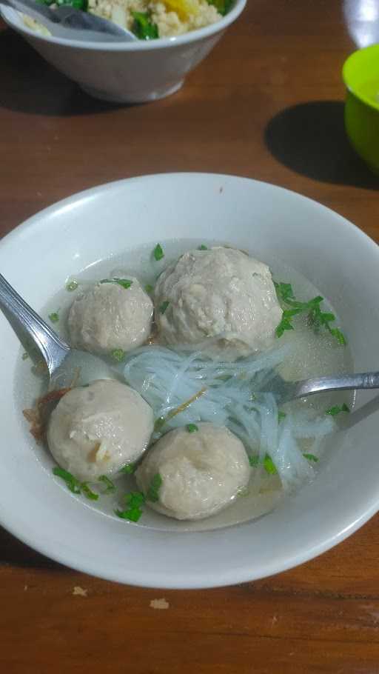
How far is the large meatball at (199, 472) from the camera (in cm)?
31.3
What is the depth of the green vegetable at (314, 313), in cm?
37.3
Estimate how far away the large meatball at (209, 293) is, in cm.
34.9
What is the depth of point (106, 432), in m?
0.321
